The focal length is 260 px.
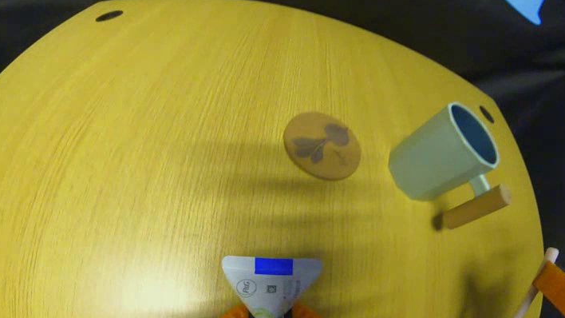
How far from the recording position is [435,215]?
23.7 centimetres

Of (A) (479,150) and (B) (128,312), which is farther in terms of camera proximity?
(A) (479,150)

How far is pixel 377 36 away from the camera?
45.5 cm

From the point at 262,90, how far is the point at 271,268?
0.21 m

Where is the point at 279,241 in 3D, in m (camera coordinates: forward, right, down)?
(0.182, -0.002, 0.070)

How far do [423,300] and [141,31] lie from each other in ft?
1.65

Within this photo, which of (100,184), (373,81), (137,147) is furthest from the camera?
(373,81)

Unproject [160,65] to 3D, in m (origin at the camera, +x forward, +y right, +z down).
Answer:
(0.251, -0.135, -0.128)

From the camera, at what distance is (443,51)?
445 millimetres

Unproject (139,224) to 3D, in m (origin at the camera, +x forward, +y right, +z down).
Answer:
(0.161, -0.106, 0.051)

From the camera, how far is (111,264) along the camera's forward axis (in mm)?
138

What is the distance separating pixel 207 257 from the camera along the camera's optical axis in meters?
0.16

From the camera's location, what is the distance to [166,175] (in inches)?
7.36

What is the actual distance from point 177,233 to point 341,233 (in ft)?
0.43

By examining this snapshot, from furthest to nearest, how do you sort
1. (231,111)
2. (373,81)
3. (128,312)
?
(373,81) → (231,111) → (128,312)

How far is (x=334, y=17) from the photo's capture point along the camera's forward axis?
430 millimetres

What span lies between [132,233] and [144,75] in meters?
0.19

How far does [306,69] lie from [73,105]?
27.4 cm

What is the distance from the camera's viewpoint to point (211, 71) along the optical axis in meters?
0.26

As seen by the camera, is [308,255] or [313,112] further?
[313,112]

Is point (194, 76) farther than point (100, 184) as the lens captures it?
Yes

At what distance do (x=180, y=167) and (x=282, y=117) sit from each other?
11.3 cm

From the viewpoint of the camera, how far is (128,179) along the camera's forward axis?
0.18m
